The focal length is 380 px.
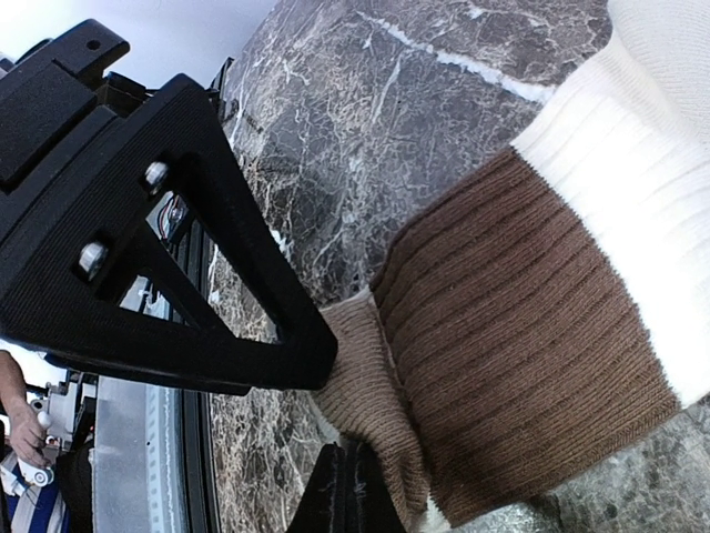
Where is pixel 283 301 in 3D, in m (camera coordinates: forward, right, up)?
(0.094, -0.015, -0.009)

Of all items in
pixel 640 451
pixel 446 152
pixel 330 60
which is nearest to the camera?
pixel 640 451

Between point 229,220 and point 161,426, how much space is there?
223 millimetres

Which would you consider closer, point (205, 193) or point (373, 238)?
point (205, 193)

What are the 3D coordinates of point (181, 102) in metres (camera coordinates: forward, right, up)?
(0.076, -0.037, 0.037)

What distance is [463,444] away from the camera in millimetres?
77

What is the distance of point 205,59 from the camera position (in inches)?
19.23

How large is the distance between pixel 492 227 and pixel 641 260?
37 mm

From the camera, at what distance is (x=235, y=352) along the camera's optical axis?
0.083 m

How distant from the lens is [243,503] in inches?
5.68

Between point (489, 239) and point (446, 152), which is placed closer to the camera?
point (489, 239)

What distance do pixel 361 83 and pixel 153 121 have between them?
12.5 centimetres

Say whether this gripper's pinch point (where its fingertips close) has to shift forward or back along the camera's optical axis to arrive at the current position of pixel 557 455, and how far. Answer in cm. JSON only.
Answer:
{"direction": "back", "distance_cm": 3.2}

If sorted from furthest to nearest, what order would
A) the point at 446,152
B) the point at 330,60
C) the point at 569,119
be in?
the point at 330,60 → the point at 446,152 → the point at 569,119

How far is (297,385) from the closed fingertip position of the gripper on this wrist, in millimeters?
25

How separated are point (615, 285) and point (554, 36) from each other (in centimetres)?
8.3

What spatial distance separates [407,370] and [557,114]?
0.076 m

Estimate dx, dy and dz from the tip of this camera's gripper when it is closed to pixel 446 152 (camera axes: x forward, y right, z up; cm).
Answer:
(2.3, 3.3, 8.9)

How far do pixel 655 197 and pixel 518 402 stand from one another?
5.3 centimetres

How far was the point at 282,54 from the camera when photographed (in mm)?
284

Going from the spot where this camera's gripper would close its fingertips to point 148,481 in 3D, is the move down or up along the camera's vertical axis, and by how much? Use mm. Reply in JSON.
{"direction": "down", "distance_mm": 115}

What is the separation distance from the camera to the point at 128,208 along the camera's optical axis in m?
0.066

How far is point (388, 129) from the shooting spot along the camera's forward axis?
143 millimetres

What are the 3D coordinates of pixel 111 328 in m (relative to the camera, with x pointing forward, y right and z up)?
(0.061, -0.043, -0.011)

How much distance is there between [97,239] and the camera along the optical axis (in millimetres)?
61

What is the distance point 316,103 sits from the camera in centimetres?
20.0
